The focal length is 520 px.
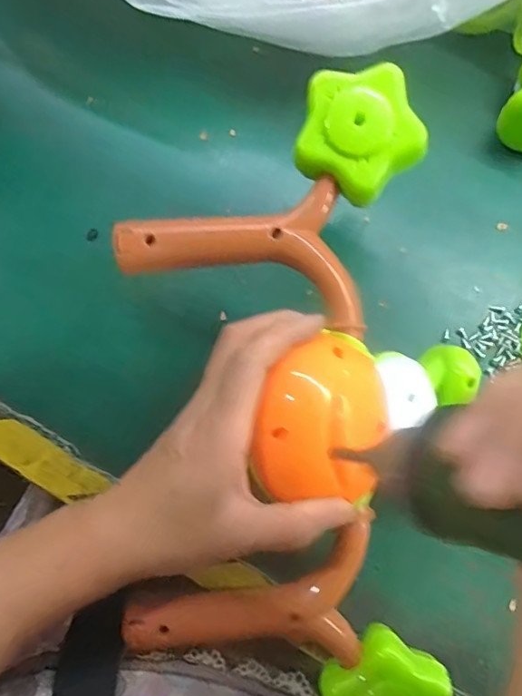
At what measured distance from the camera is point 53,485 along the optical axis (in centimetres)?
33.4

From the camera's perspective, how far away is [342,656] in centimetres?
27.5

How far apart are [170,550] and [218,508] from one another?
31 mm

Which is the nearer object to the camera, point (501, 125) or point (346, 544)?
point (346, 544)

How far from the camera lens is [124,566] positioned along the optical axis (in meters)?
0.247

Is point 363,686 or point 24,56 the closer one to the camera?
point 363,686

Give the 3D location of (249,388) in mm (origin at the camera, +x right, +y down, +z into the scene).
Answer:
(-5, 20, 248)

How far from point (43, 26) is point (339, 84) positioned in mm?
280

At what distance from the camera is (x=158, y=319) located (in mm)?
516

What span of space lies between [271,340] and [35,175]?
28.7cm

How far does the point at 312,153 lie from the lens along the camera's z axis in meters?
0.278

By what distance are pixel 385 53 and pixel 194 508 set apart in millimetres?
341

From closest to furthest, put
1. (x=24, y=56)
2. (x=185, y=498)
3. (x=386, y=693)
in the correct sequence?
(x=185, y=498) < (x=386, y=693) < (x=24, y=56)

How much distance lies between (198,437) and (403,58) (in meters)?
0.323

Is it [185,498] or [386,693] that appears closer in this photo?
[185,498]

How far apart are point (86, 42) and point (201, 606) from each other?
0.419 meters

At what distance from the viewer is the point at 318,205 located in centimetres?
28.6

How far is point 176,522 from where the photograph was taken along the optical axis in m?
0.241

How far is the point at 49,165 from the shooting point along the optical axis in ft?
1.410

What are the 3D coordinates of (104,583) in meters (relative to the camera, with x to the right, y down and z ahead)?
(-0.074, 0.112, 0.249)

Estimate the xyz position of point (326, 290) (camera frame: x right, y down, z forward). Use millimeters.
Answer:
(36, -30, 282)

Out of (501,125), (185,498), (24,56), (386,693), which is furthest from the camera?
(24,56)

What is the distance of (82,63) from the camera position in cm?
42.8
